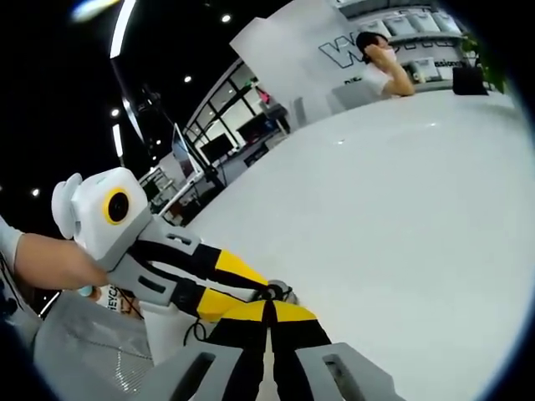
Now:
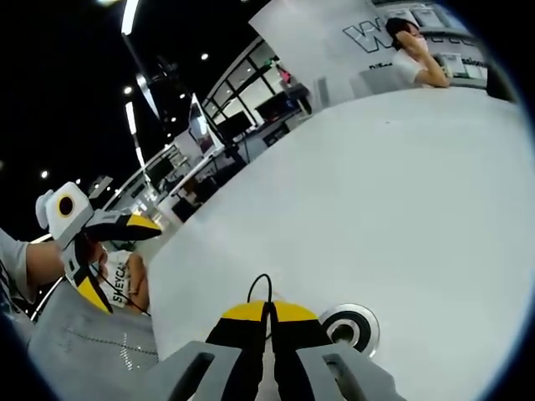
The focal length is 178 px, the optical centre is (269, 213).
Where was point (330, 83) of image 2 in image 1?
[306, 102]
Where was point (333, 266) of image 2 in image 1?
[273, 262]
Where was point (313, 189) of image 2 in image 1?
[270, 207]
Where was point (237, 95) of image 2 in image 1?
[219, 117]
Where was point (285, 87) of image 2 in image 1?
[264, 108]
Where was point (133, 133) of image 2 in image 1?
[119, 155]
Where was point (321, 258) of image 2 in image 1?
[266, 257]
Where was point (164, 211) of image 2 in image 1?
hidden
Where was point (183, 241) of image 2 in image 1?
hidden
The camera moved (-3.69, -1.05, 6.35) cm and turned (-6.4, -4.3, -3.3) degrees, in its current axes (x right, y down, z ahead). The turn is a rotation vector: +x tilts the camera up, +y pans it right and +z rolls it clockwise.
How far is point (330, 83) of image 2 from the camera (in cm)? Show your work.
Match in image 1: (306, 102)
Lens distortion: too large to triangulate
Depth ≈ 166.7 cm
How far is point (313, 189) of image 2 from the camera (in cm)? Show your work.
Match in image 1: (270, 207)
Lens distortion: small
With the camera's turn undone = (270, 207) rotated by (6.4, 4.3, 3.3) degrees = (284, 187)
Disparity in x = 284 - 313 = -29 px
Pixels from centre = 284 - 269 = 15 px
Depth = (focal length × move right - pixels from centre × move ahead) / disparity = (178 × (-3.69) - 15 × 6.35) / (-29) = (-656.82 - 95.25) / (-29) = -752.07 / (-29) = 25.9 cm
